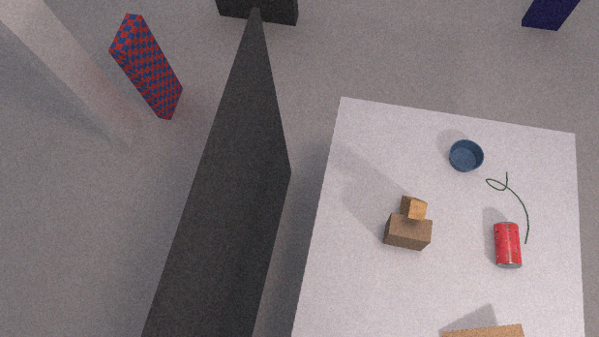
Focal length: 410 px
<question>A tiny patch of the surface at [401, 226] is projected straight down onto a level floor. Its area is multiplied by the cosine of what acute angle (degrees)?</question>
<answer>0 deg</answer>
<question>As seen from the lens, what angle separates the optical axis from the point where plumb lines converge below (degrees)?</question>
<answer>23 deg</answer>
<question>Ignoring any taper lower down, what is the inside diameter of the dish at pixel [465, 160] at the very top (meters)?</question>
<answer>0.098 m</answer>
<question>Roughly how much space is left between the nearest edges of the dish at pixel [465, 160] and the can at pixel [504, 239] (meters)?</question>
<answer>0.171 m</answer>
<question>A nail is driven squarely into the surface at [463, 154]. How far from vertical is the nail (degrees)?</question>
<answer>1 deg</answer>
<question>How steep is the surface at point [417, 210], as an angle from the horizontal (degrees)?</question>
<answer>22 deg</answer>
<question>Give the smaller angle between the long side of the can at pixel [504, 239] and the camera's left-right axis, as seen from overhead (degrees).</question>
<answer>83 deg</answer>
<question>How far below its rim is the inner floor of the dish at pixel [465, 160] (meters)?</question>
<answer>0.038 m</answer>
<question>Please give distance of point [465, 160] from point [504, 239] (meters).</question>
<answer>0.277 m</answer>
